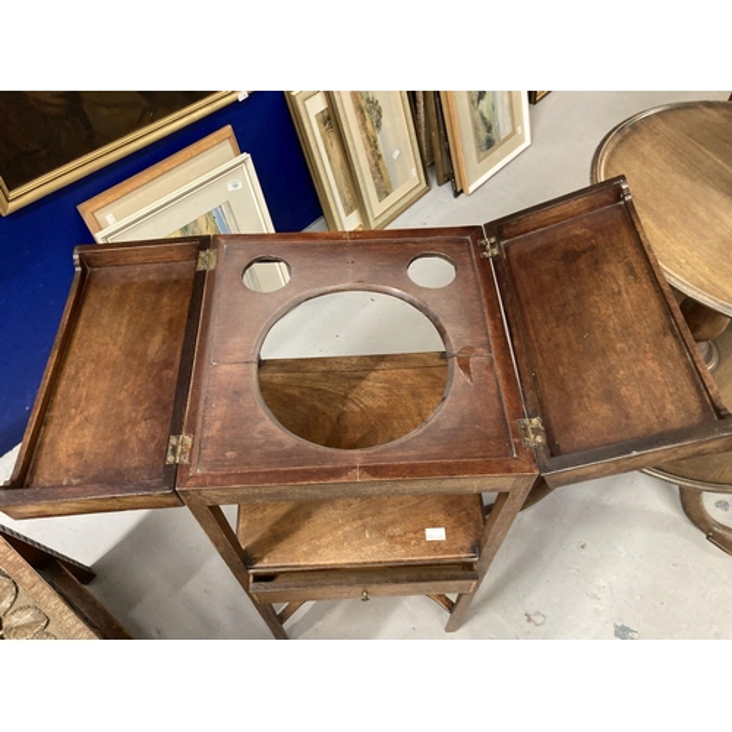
Straight-line distance, the small drawer @ 360,583 to the framed print leaning on wall @ 201,208: 29.8 inches.
The span of the small drawer @ 360,583 along its longest direction is 12.2 inches.
From where the picture was taken, the wooden leg @ 489,546 is about 44.2 inches away.
